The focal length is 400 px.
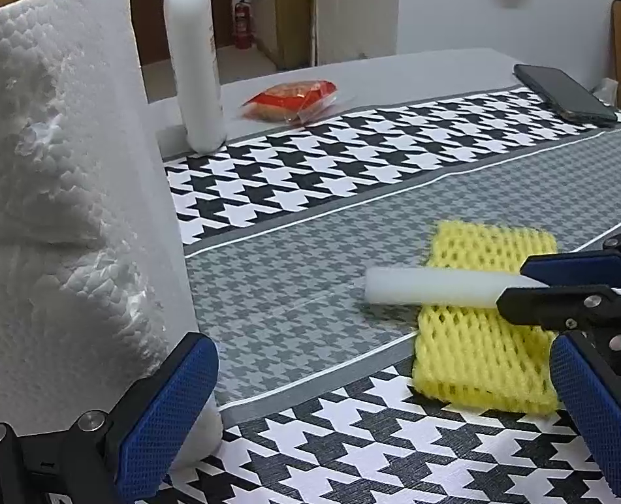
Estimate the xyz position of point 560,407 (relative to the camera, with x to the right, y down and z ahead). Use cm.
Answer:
(10.4, 7.1, 14.0)

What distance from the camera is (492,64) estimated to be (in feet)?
1.564

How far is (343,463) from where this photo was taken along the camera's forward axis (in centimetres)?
14.3

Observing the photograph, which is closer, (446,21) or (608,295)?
(608,295)

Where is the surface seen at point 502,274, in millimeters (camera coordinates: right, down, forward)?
(90, 12, 174)

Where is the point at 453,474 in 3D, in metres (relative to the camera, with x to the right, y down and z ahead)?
(0.051, 0.089, 0.133)

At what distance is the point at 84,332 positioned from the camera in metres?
0.082

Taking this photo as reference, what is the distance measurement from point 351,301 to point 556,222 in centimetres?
15.0

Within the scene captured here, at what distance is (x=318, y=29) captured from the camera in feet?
6.075

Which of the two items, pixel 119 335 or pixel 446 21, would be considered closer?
pixel 119 335

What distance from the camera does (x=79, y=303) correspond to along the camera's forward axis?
0.077 meters

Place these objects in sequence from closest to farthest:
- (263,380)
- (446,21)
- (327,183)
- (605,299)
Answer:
(605,299)
(263,380)
(327,183)
(446,21)

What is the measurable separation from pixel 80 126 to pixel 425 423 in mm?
157

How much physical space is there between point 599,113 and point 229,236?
1.292ft

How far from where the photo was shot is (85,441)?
0.067 metres

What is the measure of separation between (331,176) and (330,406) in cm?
17.5

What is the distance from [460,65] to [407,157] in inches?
10.70

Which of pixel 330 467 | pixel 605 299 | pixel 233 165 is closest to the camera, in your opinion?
pixel 605 299

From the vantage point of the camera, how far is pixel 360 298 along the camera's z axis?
20.4 centimetres

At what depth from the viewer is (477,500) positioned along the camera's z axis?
12.3 centimetres

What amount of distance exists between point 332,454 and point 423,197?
0.586 ft

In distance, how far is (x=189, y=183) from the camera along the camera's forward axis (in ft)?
0.975
